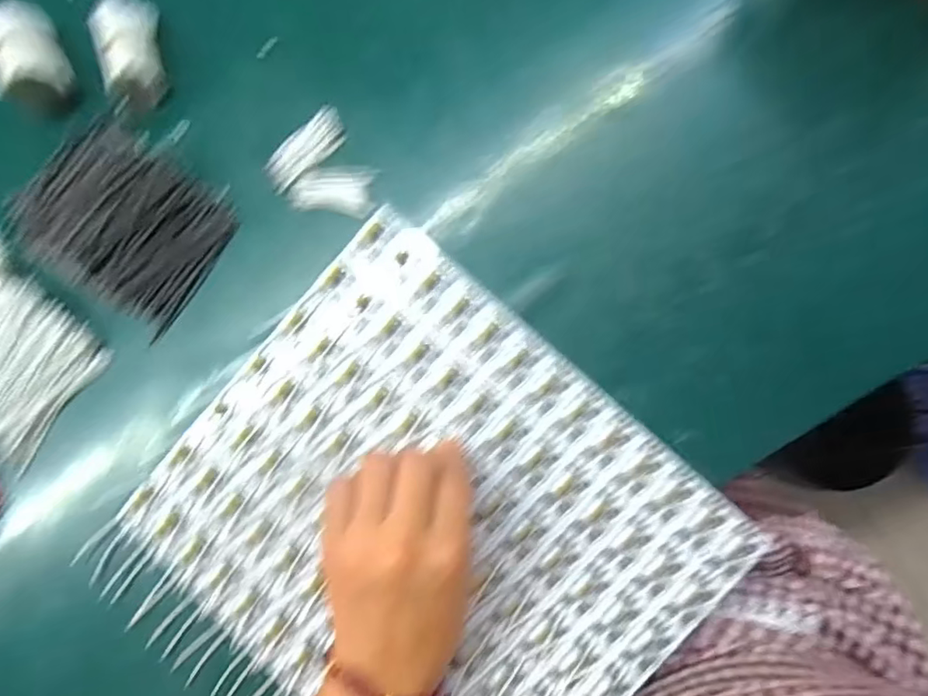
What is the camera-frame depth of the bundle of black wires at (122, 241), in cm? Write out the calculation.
Edges: (43, 166), (203, 284)
Physical size parallel to the image plane ≈ 11.9 cm
Size in pixels = √((203 − 43)² + (284 − 166)²) = 199 px
Focal length ≈ 560 px
Distance = focal length × physical size / size in pixels = 560 × 11.9 / 199 = 33.5 cm
